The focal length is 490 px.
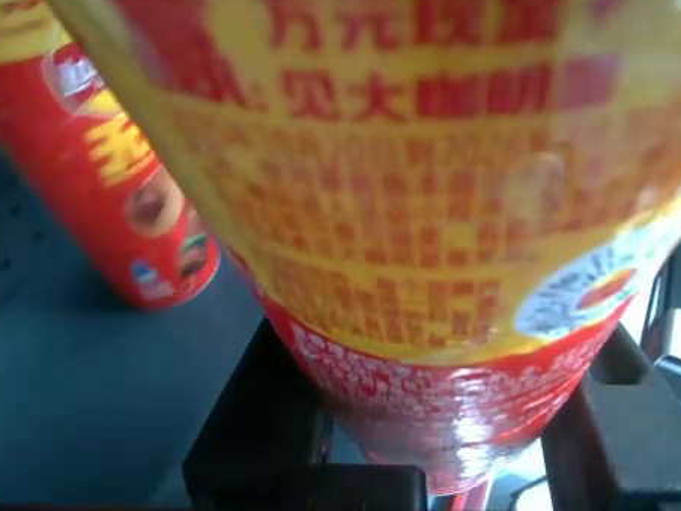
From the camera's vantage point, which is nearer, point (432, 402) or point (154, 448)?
point (432, 402)

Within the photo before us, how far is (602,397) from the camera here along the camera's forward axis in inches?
2.87

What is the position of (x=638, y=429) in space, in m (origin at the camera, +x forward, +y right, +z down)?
(0.068, 0.044, 0.026)

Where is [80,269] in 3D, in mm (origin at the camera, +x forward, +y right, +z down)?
(330, -164, 9)

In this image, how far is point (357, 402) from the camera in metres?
0.07

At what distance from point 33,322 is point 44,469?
0.09 meters

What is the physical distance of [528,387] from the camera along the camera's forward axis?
0.204ft

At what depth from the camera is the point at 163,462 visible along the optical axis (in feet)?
0.88

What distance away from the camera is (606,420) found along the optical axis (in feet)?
0.23

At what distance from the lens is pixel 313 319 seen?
0.185 feet

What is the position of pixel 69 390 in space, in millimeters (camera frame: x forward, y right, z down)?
(287, -149, 75)

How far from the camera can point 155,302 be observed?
1.037ft

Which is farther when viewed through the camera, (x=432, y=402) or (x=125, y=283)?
(x=125, y=283)

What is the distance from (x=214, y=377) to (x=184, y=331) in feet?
0.12

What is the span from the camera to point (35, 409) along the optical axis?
0.28m

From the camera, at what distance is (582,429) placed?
0.241 feet

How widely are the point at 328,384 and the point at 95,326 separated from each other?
0.28 meters

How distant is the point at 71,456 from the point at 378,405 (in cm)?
25.9

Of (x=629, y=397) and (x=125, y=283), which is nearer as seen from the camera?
(x=629, y=397)

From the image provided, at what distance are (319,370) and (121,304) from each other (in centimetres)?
28.5

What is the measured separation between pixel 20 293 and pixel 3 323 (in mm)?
20
